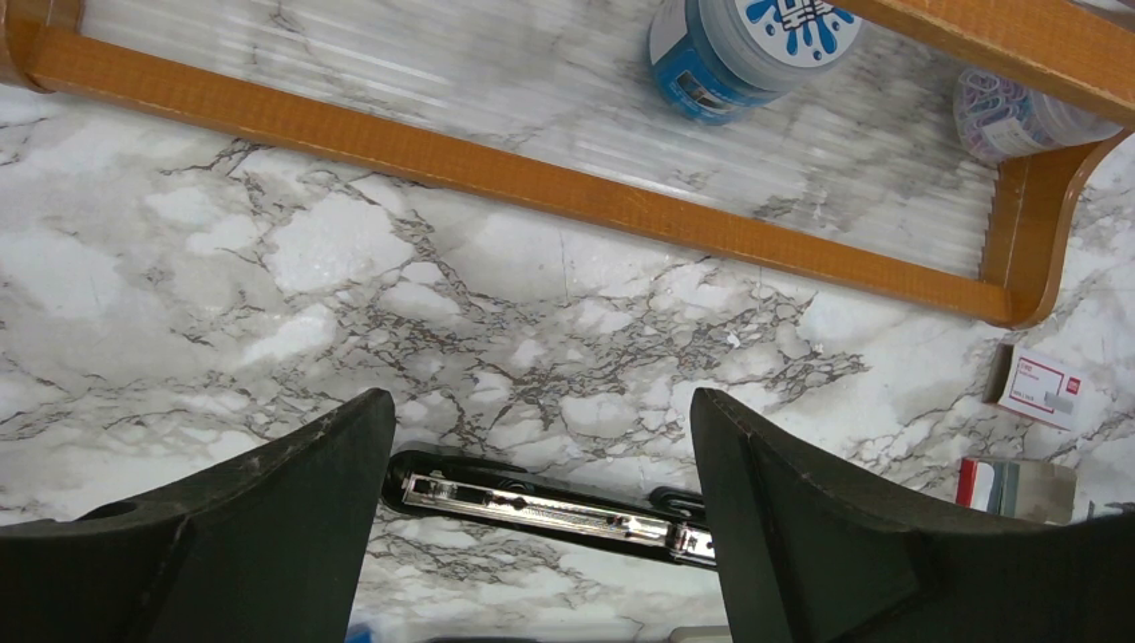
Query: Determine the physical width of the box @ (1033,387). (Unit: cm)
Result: roughly 3.9 cm
